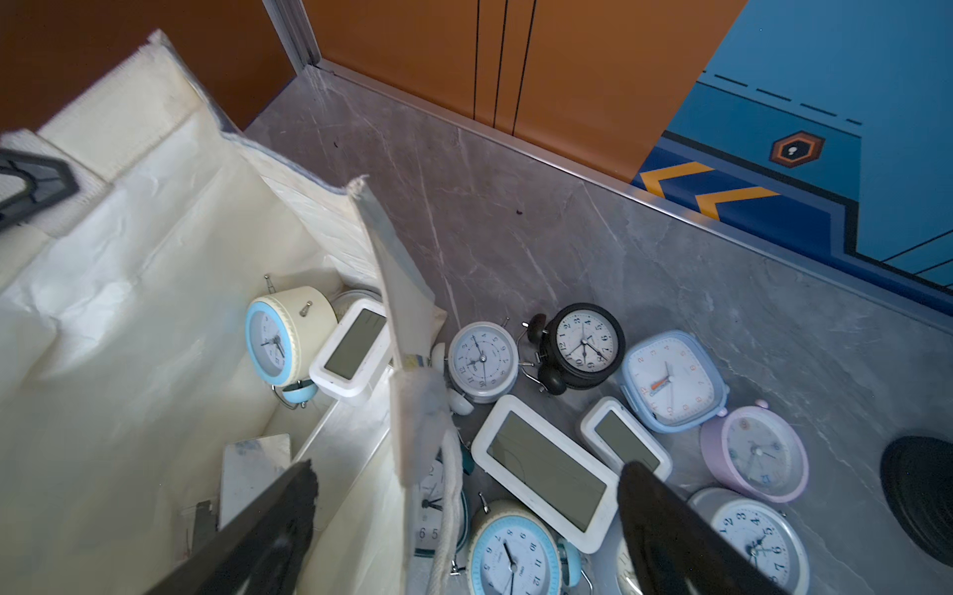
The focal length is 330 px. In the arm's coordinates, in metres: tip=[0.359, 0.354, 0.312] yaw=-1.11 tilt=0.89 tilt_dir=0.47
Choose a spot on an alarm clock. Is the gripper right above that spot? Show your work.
Alarm clock: pixel (673, 385)
Where the gripper would land: (470, 461)
Gap right in the image ≈ 0.221 m
Gap up in the image ≈ 0.071 m
Image right, in the arm's axes = (cos(yaw), sin(yaw)) = (cos(-1.11), sin(-1.11)) = (0.445, -0.896)
Image up, in the arm's axes = (-sin(yaw), cos(yaw)) = (0.896, 0.445)
Move = gap right × image right + gap up × image up = 0.221 × (0.445, -0.896) + 0.071 × (0.896, 0.445) = (0.162, -0.166) m
Goal = tip + move = (0.359, 0.354) + (0.162, -0.166) = (0.521, 0.188) m
Length of the move = √(0.162² + (-0.166)²) = 0.232 m
Lined up (within 0.02 m)? 0.232 ≥ 0.02, so no
